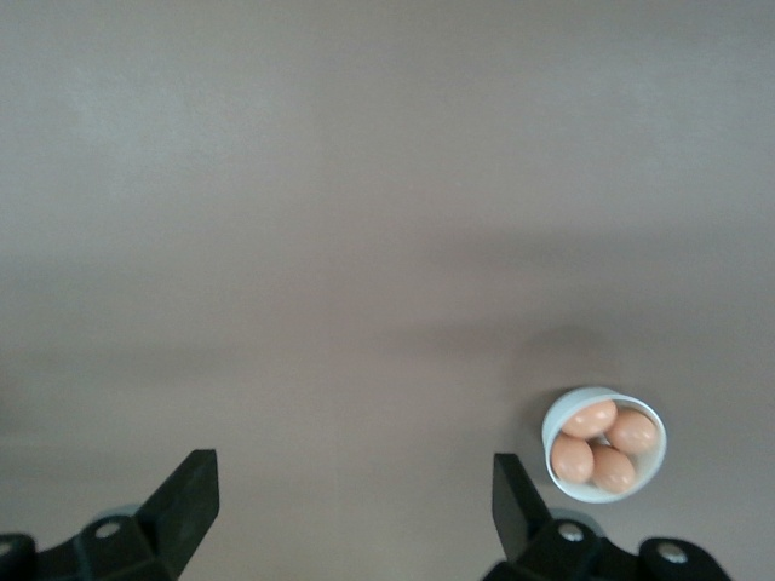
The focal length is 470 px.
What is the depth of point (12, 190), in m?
0.409
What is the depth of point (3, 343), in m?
0.445
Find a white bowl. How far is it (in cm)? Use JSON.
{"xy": [647, 462], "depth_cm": 47.3}
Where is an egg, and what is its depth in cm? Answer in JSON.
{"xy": [596, 418], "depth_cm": 45.4}
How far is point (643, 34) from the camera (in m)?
0.399
